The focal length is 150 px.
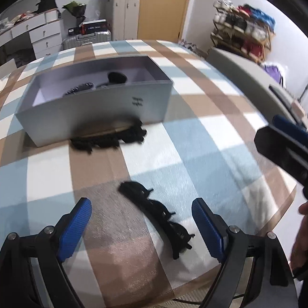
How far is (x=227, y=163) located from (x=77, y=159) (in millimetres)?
192

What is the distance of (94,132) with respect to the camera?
0.568ft

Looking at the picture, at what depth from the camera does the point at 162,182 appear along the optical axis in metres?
0.154

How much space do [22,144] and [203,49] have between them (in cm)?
232.4

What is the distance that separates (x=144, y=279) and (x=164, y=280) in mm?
20

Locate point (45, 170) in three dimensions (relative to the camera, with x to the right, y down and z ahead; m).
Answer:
(-0.128, 0.018, 0.137)

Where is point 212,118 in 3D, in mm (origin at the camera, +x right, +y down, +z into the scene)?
(99, -60, 227)

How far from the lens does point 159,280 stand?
0.098 metres

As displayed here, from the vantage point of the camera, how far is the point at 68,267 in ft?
0.288

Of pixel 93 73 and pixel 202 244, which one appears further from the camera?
pixel 93 73

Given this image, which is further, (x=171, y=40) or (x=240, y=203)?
(x=171, y=40)

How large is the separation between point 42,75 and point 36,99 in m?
0.040

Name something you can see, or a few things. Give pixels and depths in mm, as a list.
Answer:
- grey open box (99,106): 143 mm
- black frilly headband (108,137): 162 mm

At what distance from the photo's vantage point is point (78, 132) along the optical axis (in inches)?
6.36

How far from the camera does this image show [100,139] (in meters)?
0.159

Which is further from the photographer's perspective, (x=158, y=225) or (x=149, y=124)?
(x=149, y=124)

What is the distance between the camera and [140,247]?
0.114 meters

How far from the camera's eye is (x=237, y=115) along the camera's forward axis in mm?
252
